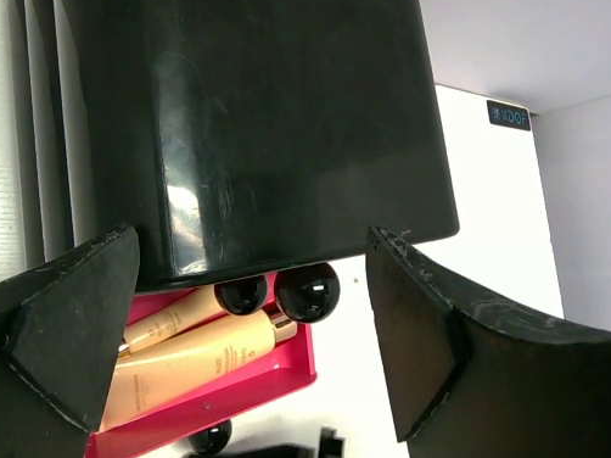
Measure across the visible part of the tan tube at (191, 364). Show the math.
Real span ≈ 3.3 cm
Opposite edges: (178, 336), (201, 384)
Span in pixels = √((201 − 178)² + (384 − 336)²) = 53 px
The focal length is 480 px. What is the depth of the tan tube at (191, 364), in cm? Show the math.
Distance = focal length × real span / span in pixels = 480 × 3.3 / 53 = 29.9 cm
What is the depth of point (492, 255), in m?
0.577
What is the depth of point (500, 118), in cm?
64.4
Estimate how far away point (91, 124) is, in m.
0.164
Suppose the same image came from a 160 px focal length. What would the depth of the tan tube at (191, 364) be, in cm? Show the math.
Distance = focal length × real span / span in pixels = 160 × 3.3 / 53 = 10.0 cm
